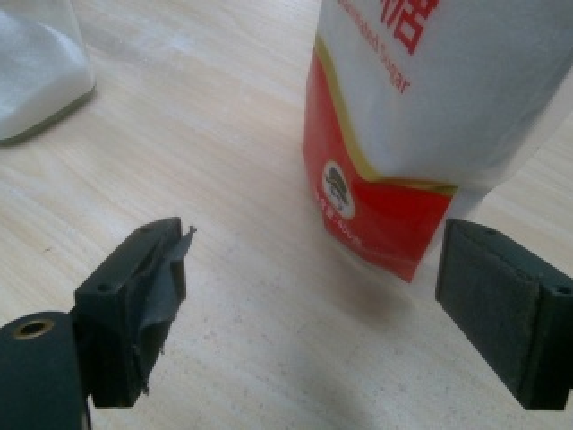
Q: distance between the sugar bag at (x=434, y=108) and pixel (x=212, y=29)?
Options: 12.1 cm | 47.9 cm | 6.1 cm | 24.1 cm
24.1 cm
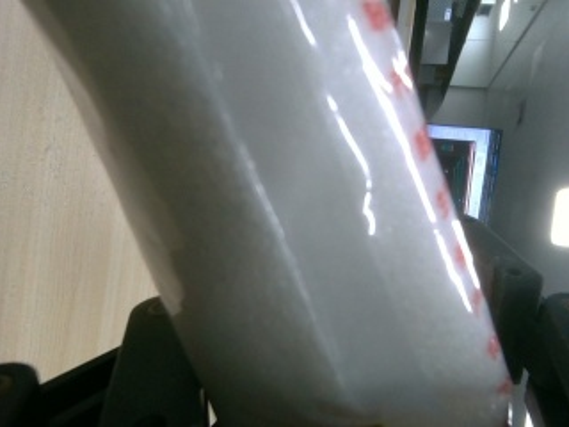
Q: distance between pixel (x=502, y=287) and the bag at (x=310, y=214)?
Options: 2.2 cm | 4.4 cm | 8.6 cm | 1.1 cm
4.4 cm
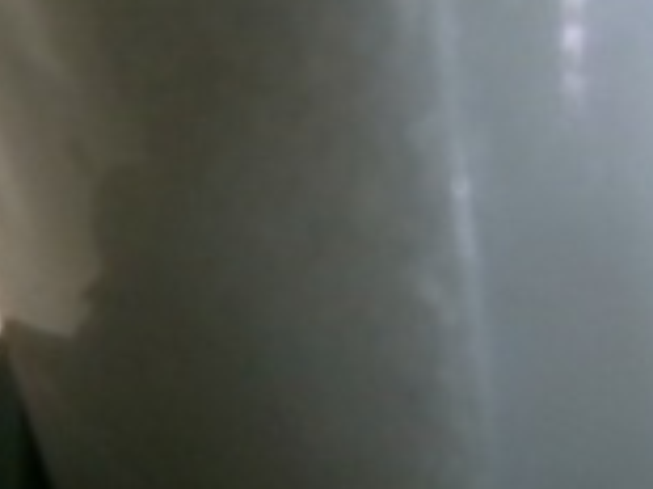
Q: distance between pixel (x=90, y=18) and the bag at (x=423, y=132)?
1.9 cm.
